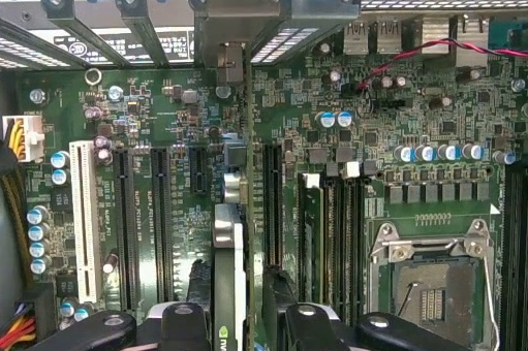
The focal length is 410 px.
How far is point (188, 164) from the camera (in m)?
0.225
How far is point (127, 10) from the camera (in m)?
0.114
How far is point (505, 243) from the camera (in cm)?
24.0
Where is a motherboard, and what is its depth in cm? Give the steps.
Position in the image: (367, 190)
Opposite edges: (32, 237), (505, 199)
Apparent size = √((505 − 32)² + (237 − 199)²) = 475 px
Real size ≈ 27.1 cm
Depth = focal length × real size / apparent size = 410 × 27.1 / 475 = 23.4 cm
